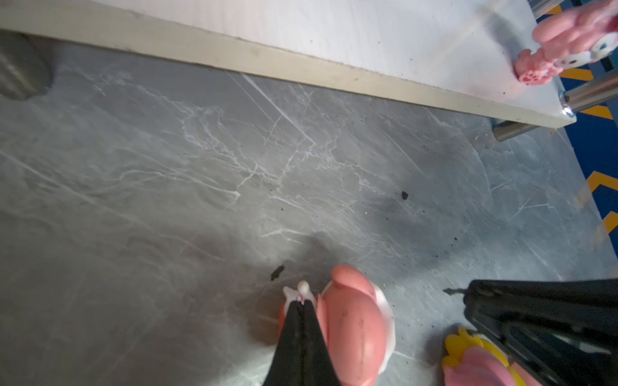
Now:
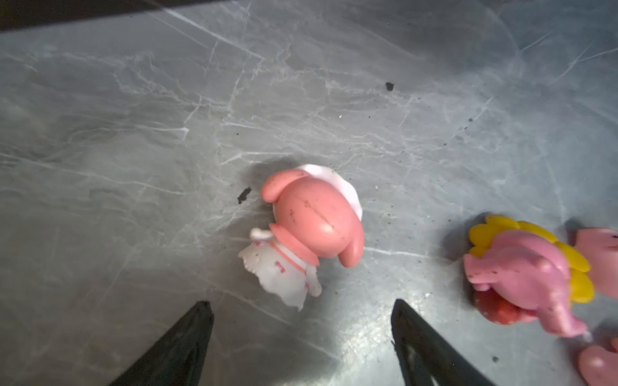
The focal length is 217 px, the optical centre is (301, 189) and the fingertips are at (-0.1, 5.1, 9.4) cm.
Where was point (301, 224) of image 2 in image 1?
[352, 339]
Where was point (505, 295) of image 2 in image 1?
out of view
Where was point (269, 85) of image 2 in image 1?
[316, 169]
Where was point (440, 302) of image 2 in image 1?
out of view
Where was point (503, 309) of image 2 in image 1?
out of view
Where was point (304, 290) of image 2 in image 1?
out of view
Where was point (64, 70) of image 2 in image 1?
[133, 102]
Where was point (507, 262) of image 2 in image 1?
[479, 384]
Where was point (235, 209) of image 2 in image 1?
[266, 285]
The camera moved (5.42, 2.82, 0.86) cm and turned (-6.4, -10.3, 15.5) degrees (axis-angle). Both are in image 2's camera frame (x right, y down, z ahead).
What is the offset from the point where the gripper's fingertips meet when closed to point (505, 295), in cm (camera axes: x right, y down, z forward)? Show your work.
Match in image 1: out of view, so can't triangulate
Estimated depth ~ 11.8 cm
Right of the camera ~ 11.1 cm
Down from the camera ~ 5.4 cm
From the fingertips = (right, down, depth) - fingertips = (11.1, 5.4, 11.8) - (-0.1, 5.1, 9.4) = (11.2, 0.3, 2.4) cm
Would the fingertips close on that exact spot? no
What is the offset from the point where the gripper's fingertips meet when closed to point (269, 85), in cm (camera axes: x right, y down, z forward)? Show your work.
Match in image 1: (316, 169)
Lens distortion: small
Without the rotation = (316, 169) rotated by (6.4, 10.3, -15.5) degrees = (347, 135)
Parallax in x = 347 - 269 = 78 px
Pixels from centre = 347 - 301 = 46 px
Depth = (focal length * move right - pixels from centre * move ahead) / parallax = (217 * 5.42 - 46 * 0.86) / 78 = (1176.14 - 39.56) / 78 = 1136.58 / 78 = 14.6 cm
Right of the camera ~ -2.1 cm
Down from the camera ~ -6.5 cm
From the fingertips = (right, down, depth) - fingertips = (-2.1, -6.5, 14.6) - (-0.1, 5.1, 9.4) = (-2.0, -11.6, 5.2) cm
Would the fingertips close on that exact spot? no
